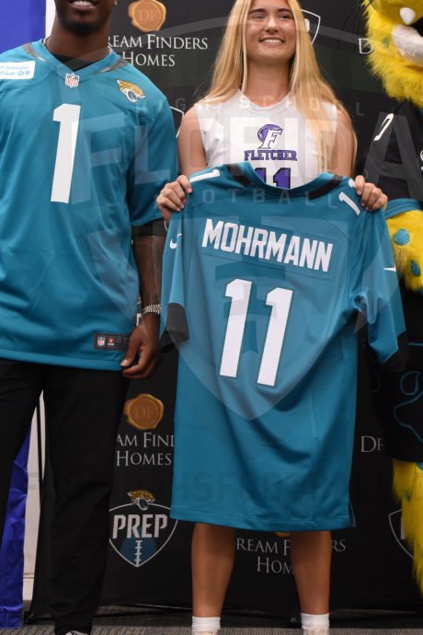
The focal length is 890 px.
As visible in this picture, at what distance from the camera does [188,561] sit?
2.57 meters

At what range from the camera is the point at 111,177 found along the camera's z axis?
1950 millimetres

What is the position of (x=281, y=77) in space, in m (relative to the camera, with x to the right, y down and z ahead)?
(0.17, -0.57, 2.08)

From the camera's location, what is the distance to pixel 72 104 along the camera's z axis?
1.94m

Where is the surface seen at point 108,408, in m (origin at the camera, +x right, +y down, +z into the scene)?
(-0.22, 0.19, 1.93)

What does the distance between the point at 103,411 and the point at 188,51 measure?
120cm

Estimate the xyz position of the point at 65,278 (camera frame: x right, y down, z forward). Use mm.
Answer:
(-307, -83, 1889)

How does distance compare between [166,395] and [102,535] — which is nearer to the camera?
[102,535]

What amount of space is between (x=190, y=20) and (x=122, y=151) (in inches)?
31.7

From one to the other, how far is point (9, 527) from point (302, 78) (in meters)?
1.46

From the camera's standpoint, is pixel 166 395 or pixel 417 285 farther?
pixel 166 395

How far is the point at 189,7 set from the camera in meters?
2.57

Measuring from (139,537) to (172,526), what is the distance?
0.32 feet

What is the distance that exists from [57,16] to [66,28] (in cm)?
5

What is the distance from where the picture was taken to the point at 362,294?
1.88 meters

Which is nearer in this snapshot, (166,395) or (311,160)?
(311,160)

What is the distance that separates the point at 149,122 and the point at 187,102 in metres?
0.61

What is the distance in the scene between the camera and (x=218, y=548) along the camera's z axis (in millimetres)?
1905

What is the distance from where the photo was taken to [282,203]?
1.90m

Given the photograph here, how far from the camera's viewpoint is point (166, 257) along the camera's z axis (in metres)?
1.92

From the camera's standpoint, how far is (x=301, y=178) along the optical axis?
1977mm
